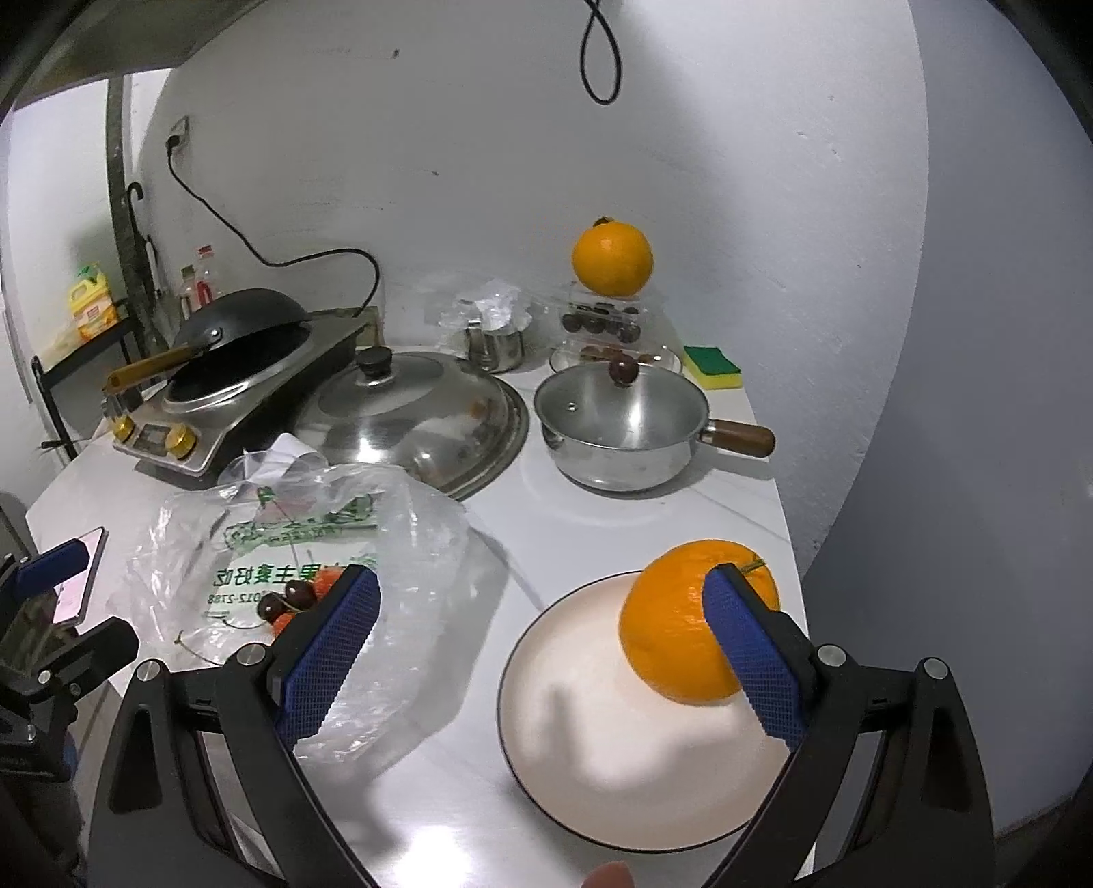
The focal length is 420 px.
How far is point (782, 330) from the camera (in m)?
0.554
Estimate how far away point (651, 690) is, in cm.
22.4
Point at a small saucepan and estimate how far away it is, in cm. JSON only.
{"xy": [624, 427], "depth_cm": 42.6}
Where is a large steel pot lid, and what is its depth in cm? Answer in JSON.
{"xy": [427, 414], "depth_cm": 41.5}
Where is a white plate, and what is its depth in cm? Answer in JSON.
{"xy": [632, 769], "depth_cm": 18.4}
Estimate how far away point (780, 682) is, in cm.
6.4
